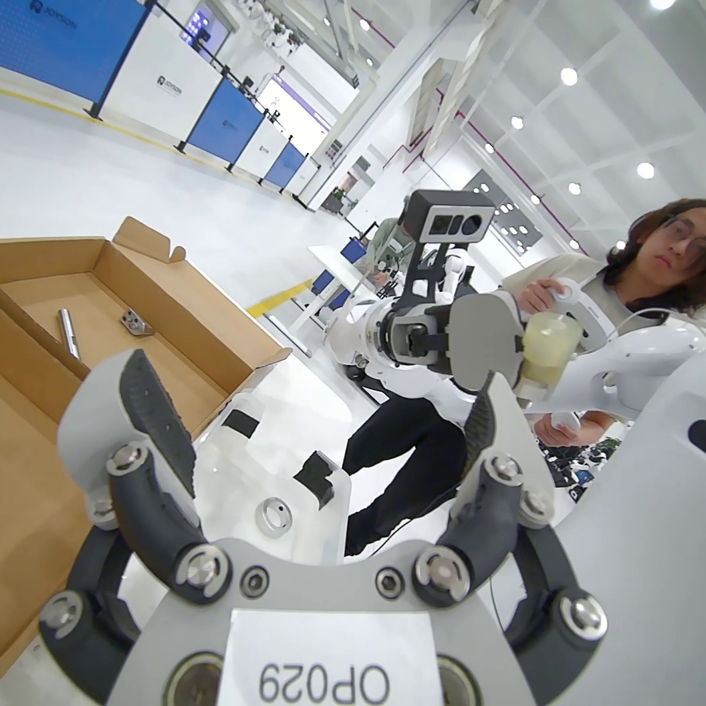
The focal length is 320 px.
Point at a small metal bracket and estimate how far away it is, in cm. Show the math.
Position in the image: (134, 325)
Opposite edges: (123, 314), (147, 336)
Size in pixels = √((147 - 123)² + (336 - 314)²) = 33 px
Actual size ≈ 5.0 cm
Depth = focal length · actual size / size in pixels = 320 · 5.0 / 33 = 48.5 cm
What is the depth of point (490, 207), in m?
0.246
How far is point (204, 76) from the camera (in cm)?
317.3
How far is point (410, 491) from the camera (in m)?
0.997
